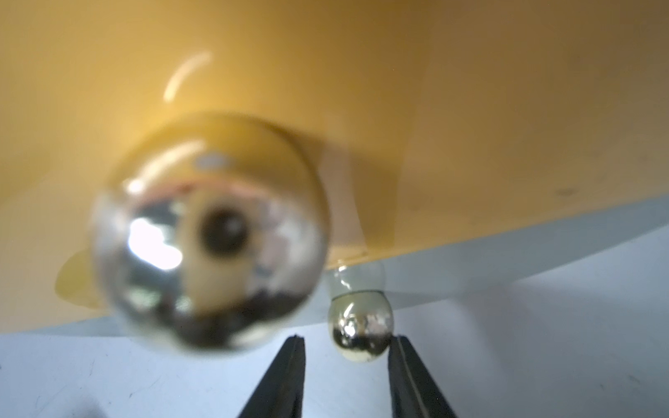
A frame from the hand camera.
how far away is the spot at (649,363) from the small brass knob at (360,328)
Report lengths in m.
About 0.129 m apart.
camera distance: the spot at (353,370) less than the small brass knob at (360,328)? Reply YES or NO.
NO
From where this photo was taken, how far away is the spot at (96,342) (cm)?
19.4 cm or so.
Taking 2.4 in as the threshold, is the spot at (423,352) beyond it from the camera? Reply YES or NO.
YES
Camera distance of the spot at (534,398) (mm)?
The spot at (534,398) sits about 122 mm away.
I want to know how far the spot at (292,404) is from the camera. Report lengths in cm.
Roughly 8.4 cm.
